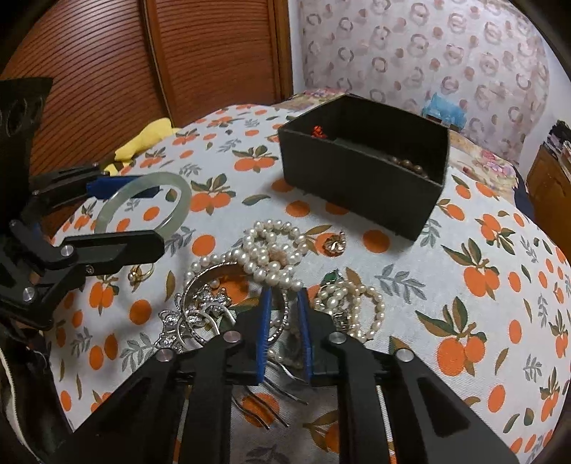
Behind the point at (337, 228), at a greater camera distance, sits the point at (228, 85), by 0.68 metres.
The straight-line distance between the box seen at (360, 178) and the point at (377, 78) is 2.03 metres.
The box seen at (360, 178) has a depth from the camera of 0.14 metres.
